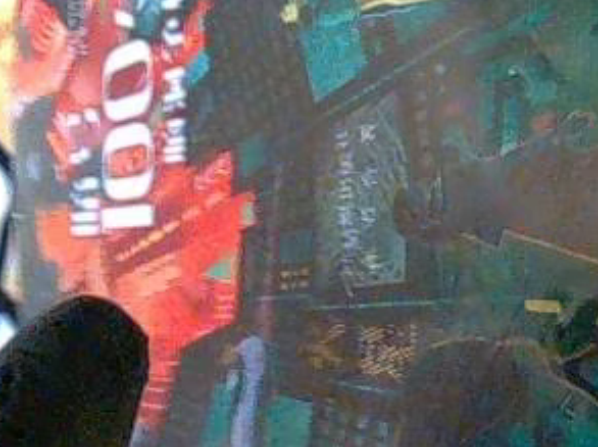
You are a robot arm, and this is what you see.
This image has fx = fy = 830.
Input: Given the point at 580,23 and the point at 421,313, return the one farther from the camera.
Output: the point at 421,313
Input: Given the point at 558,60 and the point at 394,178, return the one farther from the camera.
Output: the point at 394,178
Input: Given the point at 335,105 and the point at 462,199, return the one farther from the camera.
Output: the point at 335,105
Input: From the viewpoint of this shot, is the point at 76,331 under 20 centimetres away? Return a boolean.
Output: true
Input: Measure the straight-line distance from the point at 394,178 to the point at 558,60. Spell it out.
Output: three centimetres
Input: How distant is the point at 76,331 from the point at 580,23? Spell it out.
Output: six centimetres
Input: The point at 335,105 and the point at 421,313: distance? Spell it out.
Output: three centimetres
